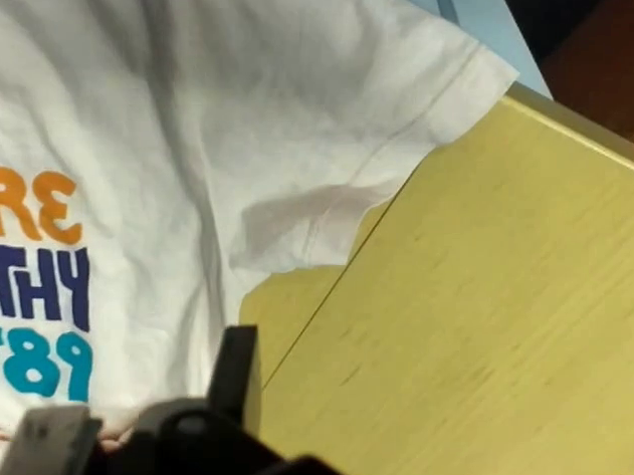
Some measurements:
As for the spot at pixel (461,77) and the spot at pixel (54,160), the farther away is the spot at pixel (54,160).
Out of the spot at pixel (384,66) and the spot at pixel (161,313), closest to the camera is the spot at pixel (384,66).
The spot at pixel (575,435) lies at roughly 43.0 cm from the camera.
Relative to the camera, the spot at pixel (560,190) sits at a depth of 33.3 cm.
